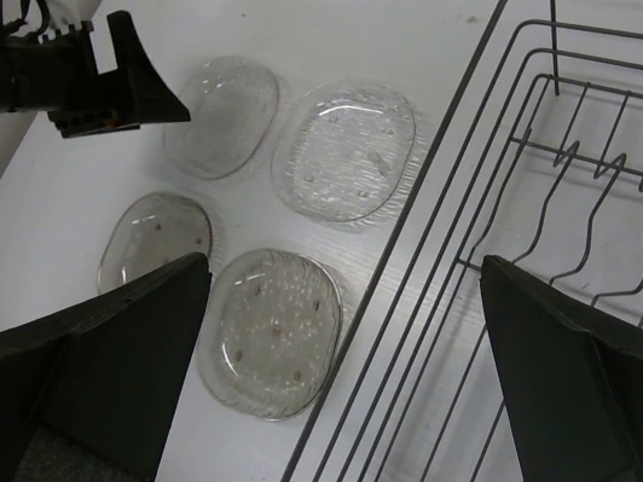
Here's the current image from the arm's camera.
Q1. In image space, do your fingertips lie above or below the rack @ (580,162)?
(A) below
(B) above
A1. A

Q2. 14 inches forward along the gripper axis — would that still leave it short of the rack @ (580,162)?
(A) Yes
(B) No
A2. B

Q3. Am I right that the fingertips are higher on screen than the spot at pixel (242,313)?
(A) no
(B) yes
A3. B

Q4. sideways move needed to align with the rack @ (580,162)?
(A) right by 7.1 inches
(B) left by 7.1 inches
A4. A

